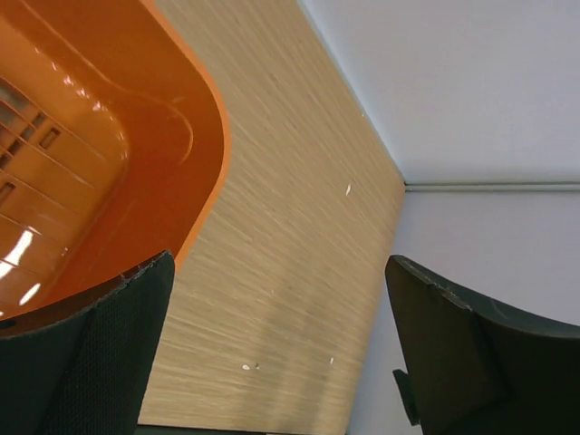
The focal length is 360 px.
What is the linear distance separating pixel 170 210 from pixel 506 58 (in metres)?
0.666

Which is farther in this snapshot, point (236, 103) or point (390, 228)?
point (390, 228)

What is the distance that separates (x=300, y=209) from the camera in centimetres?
66.7

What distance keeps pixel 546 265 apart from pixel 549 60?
46.9 cm

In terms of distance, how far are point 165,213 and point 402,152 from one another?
822 millimetres

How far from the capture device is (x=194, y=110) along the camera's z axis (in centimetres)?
31.1

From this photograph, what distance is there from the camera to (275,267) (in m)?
0.614

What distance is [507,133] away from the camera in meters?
0.804

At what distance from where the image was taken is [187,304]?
0.475 meters

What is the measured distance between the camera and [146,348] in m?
0.121

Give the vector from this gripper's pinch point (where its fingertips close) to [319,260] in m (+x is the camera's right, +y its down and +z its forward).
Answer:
(0.061, 0.065, 0.575)

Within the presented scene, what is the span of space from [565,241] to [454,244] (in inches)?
9.73

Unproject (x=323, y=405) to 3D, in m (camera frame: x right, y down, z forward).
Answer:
(0.071, 0.400, 0.760)

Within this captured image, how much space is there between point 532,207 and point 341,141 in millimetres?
552

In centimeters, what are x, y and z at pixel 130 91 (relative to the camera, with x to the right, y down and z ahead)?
(-15.1, -11.9, 33.1)

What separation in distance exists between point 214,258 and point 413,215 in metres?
0.752

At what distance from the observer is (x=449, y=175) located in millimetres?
1012

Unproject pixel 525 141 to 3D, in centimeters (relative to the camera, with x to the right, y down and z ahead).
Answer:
(53.9, -17.9, 81.0)

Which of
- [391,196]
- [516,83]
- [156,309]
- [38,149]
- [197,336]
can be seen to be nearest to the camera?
[156,309]

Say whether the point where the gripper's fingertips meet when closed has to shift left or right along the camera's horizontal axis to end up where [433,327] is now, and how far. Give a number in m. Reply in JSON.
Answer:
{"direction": "right", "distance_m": 0.046}

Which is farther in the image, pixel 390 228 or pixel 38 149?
pixel 390 228

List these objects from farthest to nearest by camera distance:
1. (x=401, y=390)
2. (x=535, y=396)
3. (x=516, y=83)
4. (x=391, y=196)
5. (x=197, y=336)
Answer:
1. (x=391, y=196)
2. (x=516, y=83)
3. (x=401, y=390)
4. (x=197, y=336)
5. (x=535, y=396)

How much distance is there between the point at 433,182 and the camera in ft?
3.508

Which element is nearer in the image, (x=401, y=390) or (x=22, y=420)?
(x=22, y=420)

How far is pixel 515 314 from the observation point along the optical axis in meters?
0.085

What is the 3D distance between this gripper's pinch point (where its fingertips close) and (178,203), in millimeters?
187

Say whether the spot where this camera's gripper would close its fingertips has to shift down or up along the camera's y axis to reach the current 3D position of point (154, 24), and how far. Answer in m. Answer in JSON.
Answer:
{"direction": "up", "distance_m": 0.160}
